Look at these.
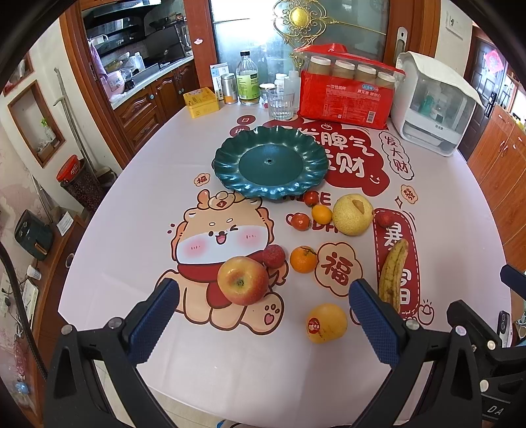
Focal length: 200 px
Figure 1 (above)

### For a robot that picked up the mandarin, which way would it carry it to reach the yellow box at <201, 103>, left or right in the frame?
left

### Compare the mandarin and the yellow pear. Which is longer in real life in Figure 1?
yellow pear

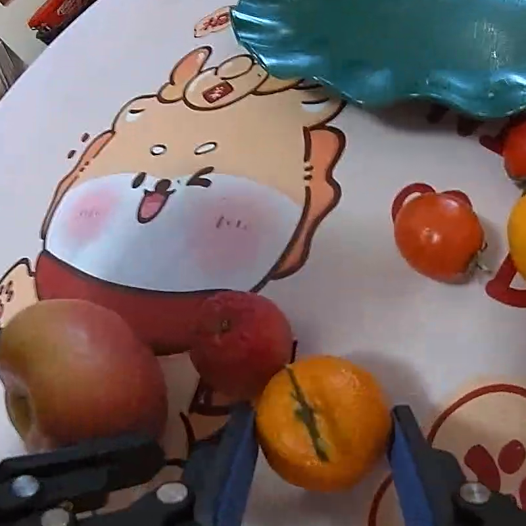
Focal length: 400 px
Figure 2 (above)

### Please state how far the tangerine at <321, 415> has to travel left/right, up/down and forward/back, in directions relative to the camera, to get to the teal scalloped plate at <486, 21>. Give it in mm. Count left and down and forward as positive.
[-88, -182, 59]

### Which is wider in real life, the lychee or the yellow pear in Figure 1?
yellow pear

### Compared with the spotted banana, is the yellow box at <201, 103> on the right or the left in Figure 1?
left

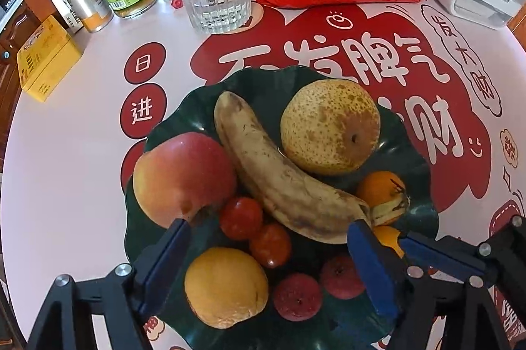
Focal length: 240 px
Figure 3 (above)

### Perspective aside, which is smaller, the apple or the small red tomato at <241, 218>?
small red tomato

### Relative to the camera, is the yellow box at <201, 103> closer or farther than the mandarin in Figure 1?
farther

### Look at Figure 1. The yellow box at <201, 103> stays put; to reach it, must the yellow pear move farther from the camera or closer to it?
farther

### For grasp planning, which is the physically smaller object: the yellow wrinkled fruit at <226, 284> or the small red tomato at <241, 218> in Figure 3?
small red tomato

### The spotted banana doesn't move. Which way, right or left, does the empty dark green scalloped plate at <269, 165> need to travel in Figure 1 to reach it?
right

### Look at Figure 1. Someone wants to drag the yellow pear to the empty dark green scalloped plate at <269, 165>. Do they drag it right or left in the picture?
left

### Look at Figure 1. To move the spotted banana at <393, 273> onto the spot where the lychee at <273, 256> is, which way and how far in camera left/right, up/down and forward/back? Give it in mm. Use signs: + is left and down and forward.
[178, -28, 38]

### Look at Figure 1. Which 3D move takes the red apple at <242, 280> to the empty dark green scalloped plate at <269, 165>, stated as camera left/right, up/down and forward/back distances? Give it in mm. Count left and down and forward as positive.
[-41, -195, 174]

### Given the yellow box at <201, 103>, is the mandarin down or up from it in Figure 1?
down

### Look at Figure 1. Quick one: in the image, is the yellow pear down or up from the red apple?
up

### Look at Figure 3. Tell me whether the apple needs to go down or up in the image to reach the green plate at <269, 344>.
down

